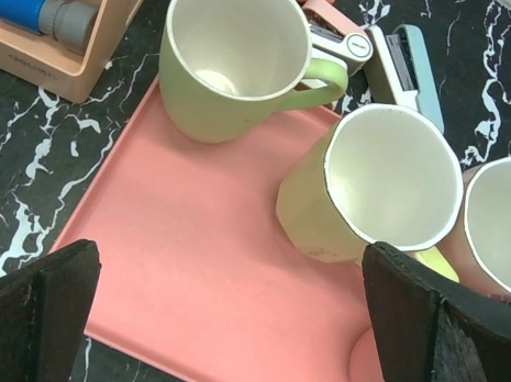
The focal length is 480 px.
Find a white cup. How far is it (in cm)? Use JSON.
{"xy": [369, 190], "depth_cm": 32.2}
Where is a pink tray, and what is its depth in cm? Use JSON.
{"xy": [240, 315], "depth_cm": 32.3}
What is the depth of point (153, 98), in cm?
33.8
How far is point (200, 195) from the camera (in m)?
0.336
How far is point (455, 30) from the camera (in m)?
0.445
